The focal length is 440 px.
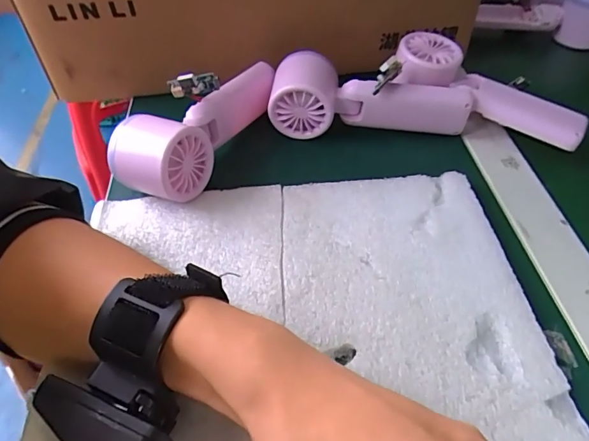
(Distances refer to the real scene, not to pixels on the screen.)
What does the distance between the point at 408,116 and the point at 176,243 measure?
0.721ft

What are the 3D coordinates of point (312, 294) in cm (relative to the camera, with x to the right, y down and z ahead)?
(1.1, 4.6, 27.2)

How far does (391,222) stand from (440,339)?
0.287 feet

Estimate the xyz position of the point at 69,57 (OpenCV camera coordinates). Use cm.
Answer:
(-19.9, -14.5, 39.3)

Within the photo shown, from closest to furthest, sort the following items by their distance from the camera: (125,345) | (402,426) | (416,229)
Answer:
(402,426)
(125,345)
(416,229)

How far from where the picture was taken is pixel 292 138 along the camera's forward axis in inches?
15.37

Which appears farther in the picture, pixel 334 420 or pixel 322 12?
pixel 322 12

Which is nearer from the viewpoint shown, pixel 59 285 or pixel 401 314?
pixel 59 285

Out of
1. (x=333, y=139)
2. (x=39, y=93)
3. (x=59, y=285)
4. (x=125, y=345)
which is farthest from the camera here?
(x=39, y=93)

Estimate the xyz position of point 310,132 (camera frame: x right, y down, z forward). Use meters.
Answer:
(0.014, -0.077, 0.385)

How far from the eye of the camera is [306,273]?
0.920 feet

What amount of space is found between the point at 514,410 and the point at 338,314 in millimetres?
103

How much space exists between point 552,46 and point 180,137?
46.9 centimetres

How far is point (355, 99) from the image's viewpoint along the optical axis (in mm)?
366

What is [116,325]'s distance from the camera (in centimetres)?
19.0

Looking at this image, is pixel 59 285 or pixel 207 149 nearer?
pixel 59 285

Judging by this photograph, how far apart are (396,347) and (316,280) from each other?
6.2 centimetres

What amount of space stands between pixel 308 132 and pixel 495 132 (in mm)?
161

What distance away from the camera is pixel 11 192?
0.806 ft

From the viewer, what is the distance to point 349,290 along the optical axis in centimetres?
27.4

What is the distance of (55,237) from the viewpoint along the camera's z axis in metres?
0.236

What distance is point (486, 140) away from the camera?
0.383 meters

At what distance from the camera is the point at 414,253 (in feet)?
0.953
